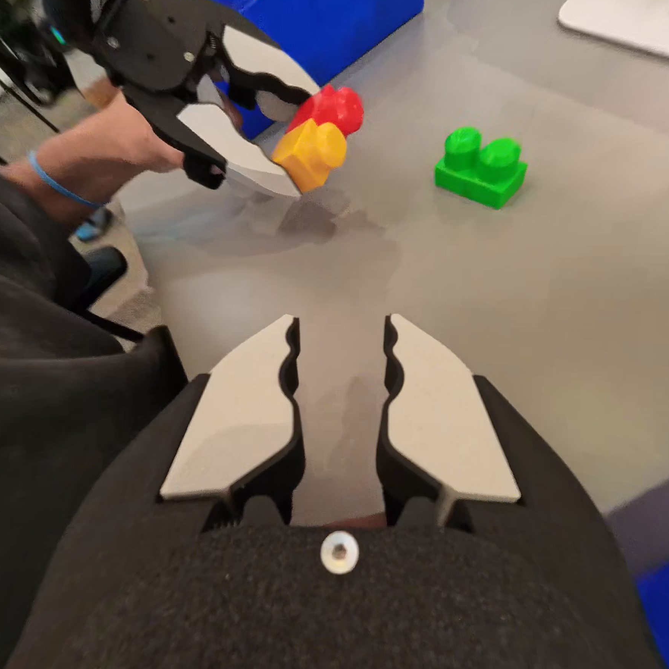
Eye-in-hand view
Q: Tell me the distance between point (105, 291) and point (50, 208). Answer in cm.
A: 14.1
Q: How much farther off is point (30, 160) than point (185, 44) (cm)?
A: 7.0
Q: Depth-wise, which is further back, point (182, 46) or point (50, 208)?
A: point (50, 208)
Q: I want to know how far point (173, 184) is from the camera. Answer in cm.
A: 41.6
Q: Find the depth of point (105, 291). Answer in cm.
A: 42.6
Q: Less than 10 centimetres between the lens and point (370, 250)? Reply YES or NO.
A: NO
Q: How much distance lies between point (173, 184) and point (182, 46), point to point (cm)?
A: 23.1
